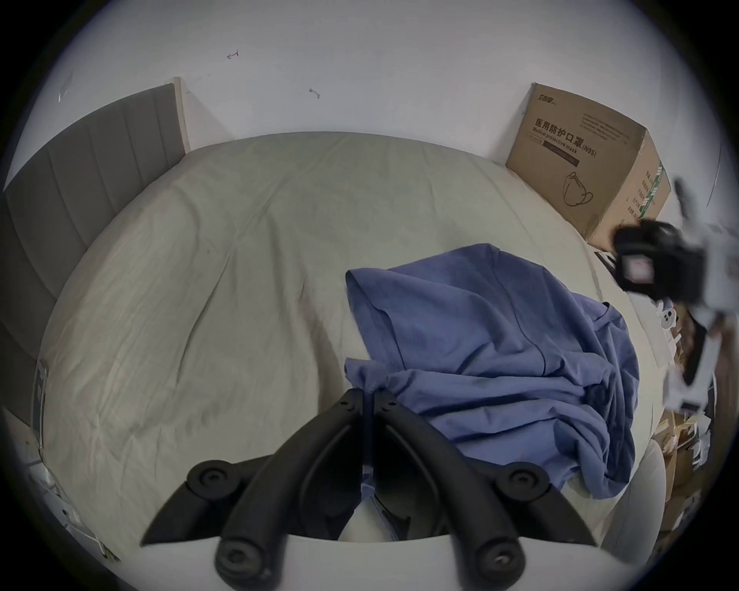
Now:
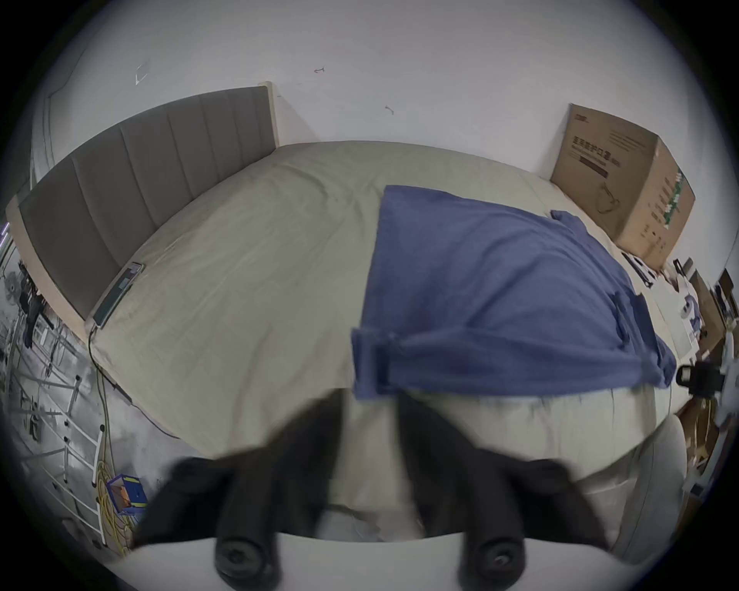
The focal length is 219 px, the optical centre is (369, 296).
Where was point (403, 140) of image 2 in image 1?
[331, 129]
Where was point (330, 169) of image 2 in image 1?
[224, 185]
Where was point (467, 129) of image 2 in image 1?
[409, 112]
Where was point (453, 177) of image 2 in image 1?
[390, 177]
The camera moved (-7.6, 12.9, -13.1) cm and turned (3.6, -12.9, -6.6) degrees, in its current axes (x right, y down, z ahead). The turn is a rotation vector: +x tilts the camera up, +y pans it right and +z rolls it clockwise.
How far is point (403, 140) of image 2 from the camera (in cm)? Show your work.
Match in image 1: (331, 129)
Lens distortion: too large to triangulate
Depth by eye ≈ 87.2 cm
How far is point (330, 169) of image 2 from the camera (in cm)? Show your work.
Match in image 1: (224, 185)
Lens distortion: too large to triangulate
Depth by eye ≈ 55.1 cm
